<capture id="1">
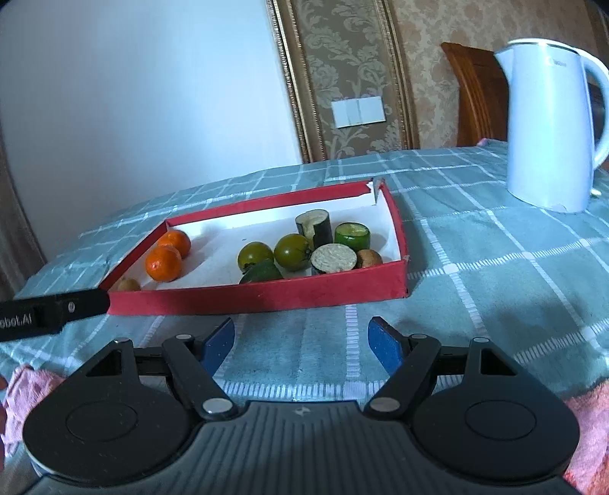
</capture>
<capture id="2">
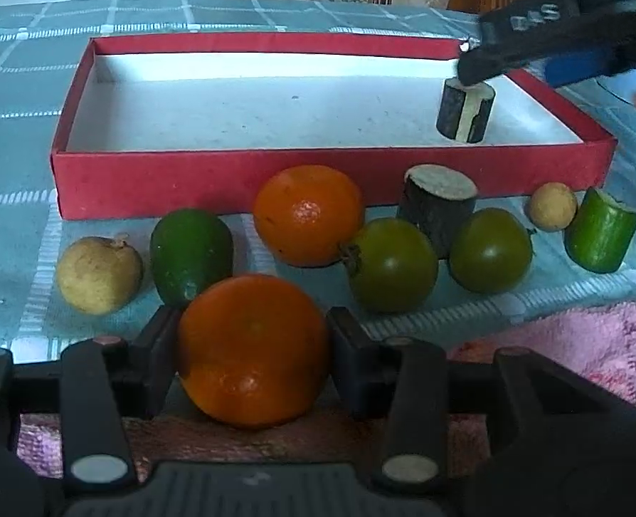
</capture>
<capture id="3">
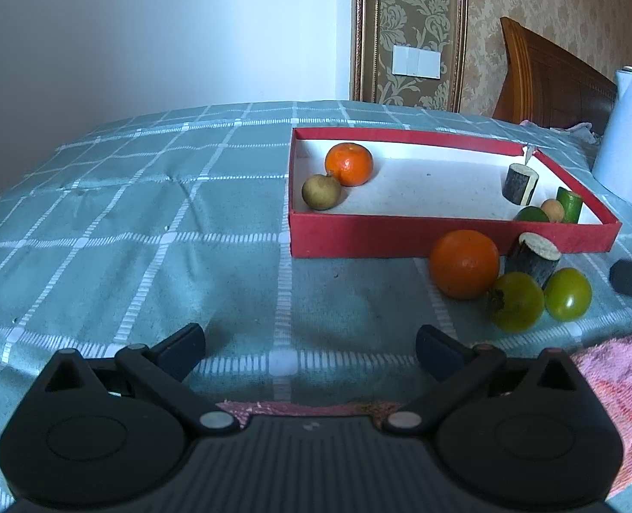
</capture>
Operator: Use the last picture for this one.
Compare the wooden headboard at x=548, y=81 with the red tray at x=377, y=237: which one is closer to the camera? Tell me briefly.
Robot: The red tray, by the look of it.
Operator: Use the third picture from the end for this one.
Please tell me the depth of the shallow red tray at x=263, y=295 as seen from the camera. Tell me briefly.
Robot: Roughly 21.6 cm from the viewpoint.
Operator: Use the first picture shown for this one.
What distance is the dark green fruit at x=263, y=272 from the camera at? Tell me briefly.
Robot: Approximately 23.2 cm.
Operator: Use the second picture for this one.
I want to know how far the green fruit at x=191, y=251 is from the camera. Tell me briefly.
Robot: Depth: 17.7 cm.
